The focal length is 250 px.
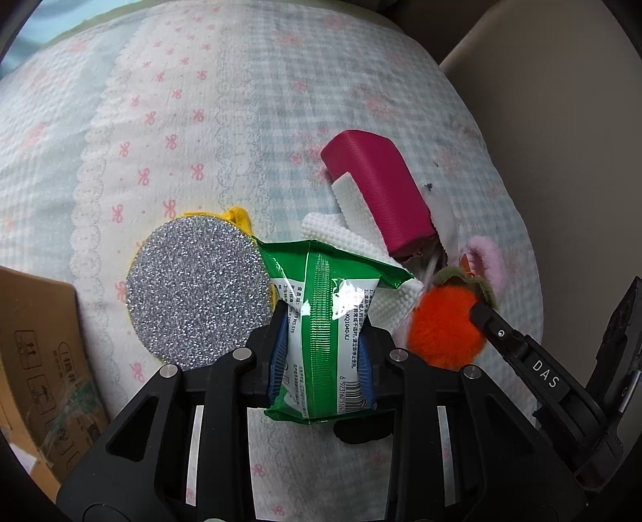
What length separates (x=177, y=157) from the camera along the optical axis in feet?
0.560

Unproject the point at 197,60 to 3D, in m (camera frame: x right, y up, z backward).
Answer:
(-0.141, 0.209, -0.195)

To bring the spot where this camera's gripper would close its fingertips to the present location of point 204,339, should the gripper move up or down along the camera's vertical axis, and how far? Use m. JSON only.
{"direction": "down", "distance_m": 0.026}

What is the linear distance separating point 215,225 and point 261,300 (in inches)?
2.31

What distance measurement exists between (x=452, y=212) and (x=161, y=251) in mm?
244

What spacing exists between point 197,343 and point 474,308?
19.8 cm

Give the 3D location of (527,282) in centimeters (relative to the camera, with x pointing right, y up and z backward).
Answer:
(29.9, -5.5, -26.4)

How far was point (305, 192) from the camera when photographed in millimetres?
199

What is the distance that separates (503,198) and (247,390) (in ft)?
1.265

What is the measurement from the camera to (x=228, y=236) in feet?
0.515

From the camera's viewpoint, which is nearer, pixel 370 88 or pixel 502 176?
pixel 370 88

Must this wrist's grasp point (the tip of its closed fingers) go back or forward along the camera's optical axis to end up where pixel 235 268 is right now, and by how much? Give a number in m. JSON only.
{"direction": "forward", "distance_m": 0.023}

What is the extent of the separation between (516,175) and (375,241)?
1.624 feet

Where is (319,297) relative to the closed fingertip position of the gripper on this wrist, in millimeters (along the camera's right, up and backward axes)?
(-1, 14, 31)

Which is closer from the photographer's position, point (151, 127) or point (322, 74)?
point (151, 127)

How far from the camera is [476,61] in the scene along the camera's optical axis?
1.314 feet

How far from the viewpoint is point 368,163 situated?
17.1 cm

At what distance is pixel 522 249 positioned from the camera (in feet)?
0.890

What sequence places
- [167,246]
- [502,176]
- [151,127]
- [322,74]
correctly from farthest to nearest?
[502,176] > [322,74] > [151,127] > [167,246]

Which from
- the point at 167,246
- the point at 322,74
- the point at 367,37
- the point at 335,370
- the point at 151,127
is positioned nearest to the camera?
the point at 335,370

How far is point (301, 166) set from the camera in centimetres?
20.5

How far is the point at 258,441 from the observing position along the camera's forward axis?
139 millimetres

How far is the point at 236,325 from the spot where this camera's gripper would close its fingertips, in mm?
60

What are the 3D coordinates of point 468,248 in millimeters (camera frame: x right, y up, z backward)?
(144, -3, -213)

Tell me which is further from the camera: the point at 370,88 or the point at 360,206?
the point at 370,88

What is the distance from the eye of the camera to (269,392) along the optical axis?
0.066m

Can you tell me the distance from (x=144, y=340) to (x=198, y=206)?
0.348 feet
